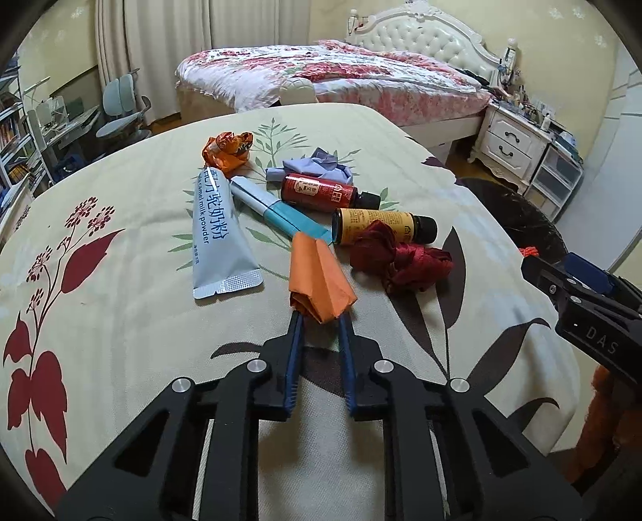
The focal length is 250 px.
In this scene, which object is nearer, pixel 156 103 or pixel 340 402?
pixel 340 402

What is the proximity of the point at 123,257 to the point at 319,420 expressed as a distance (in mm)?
178

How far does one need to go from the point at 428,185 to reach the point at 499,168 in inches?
72.03

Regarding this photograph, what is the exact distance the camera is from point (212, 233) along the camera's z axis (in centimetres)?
14.2

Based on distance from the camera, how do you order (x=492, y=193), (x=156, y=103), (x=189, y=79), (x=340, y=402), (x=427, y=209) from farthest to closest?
(x=156, y=103) → (x=189, y=79) → (x=492, y=193) → (x=427, y=209) → (x=340, y=402)

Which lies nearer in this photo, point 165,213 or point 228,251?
point 228,251

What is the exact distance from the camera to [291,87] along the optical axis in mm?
483

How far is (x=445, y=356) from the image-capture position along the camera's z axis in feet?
0.388

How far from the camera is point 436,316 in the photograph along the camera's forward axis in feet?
0.439

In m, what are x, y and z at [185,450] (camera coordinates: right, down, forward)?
(-0.037, 0.052, 0.044)

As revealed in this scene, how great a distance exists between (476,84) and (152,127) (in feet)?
9.840

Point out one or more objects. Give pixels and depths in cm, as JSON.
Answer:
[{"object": "silver sachet", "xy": [218, 232], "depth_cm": 14.2}, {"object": "red cloth ball", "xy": [395, 261], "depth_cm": 13.6}, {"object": "yellow bottle", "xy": [398, 222], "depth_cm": 14.9}, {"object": "folded orange paper", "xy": [318, 276], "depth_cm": 11.9}, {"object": "table", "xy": [120, 304], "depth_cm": 12.3}]

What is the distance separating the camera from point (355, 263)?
14.3 centimetres

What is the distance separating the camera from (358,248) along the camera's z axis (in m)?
0.140

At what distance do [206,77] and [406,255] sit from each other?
4.010 ft

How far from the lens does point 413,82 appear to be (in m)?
0.786

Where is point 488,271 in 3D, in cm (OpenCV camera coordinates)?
(12.8, 1.0, 16.0)

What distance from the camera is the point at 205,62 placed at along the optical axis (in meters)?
1.065
